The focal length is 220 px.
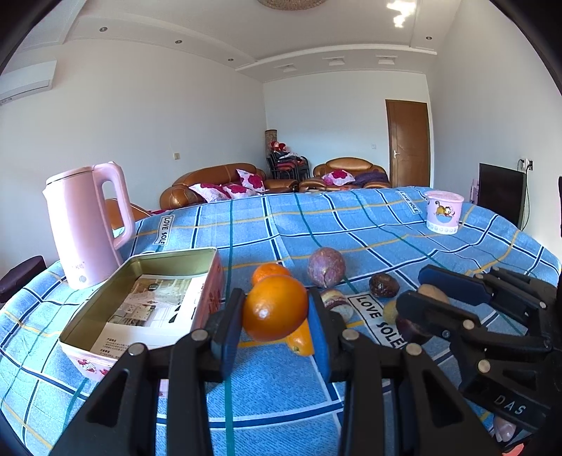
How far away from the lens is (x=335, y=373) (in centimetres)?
6.5

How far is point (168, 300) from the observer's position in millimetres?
252

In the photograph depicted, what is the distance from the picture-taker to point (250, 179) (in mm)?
3138

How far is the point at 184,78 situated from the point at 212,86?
600 millimetres

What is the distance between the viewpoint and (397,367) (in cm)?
6.1

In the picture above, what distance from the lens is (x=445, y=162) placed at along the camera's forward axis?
283.8 cm

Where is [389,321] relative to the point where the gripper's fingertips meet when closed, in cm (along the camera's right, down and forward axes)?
(11.3, 4.6, 4.9)

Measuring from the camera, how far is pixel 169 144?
7.713 ft

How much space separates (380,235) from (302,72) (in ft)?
15.36

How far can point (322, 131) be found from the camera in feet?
12.86

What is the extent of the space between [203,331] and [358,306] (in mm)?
186

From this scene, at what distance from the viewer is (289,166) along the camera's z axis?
3.87 m

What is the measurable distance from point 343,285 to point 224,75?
414.4 centimetres

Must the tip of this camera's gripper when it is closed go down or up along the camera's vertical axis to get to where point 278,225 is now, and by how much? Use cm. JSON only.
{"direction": "up", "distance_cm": 6.5}

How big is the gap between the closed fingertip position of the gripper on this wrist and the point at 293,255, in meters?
0.21

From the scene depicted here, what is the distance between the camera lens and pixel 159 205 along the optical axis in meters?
2.38

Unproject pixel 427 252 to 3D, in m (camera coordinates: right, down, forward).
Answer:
(0.256, 0.022, 0.293)

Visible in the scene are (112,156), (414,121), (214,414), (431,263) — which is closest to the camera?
(214,414)

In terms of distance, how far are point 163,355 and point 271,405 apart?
10.1 cm

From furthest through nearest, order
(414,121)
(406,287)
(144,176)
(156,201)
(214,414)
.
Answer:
1. (414,121)
2. (156,201)
3. (144,176)
4. (406,287)
5. (214,414)

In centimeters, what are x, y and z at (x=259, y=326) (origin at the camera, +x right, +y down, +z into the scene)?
(-0.8, 4.3, 10.2)

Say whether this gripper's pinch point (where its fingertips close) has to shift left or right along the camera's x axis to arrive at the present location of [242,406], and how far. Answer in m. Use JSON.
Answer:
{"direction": "left", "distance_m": 0.024}

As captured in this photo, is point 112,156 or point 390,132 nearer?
point 112,156

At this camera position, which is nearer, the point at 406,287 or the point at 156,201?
the point at 406,287

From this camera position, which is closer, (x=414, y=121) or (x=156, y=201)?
(x=156, y=201)

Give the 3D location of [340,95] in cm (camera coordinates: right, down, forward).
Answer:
(133.4, -293.6, 350.5)

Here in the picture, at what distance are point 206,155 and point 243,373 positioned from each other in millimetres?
3297
